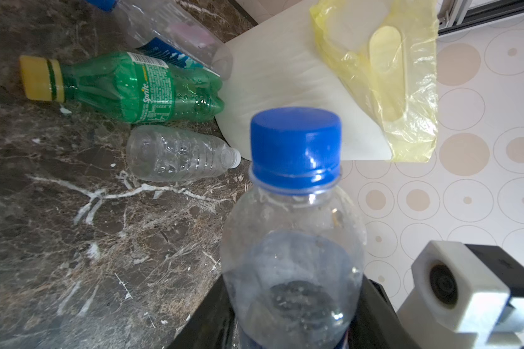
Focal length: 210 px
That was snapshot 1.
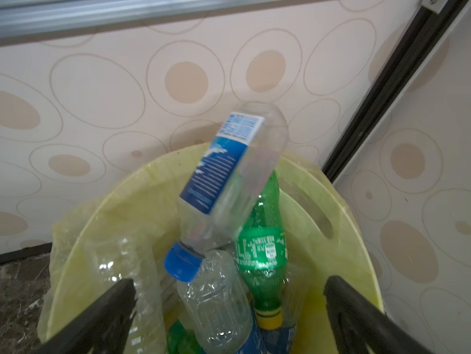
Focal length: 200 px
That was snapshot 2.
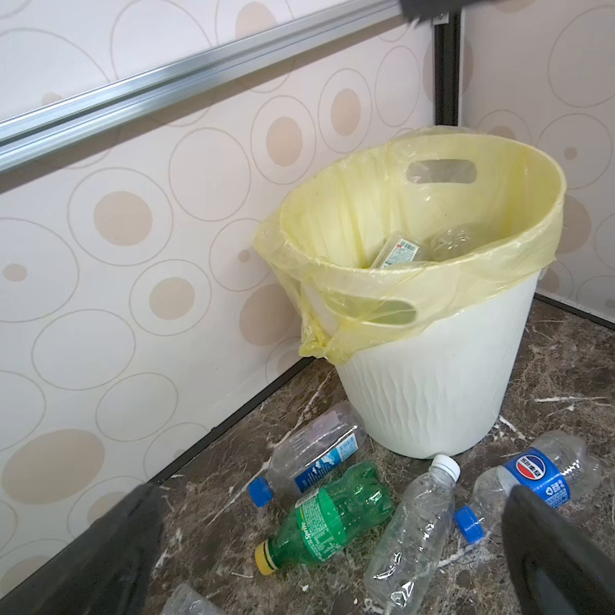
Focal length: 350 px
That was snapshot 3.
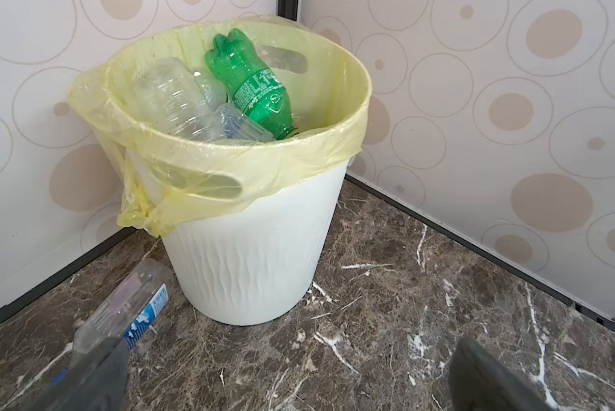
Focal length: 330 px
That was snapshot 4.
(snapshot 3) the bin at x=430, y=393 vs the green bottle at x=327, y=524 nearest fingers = bin
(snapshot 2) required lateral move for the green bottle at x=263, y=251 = right
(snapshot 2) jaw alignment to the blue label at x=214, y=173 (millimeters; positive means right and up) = (-12, 11)
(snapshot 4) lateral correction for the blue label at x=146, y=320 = left
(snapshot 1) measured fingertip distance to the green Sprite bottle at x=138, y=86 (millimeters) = 202
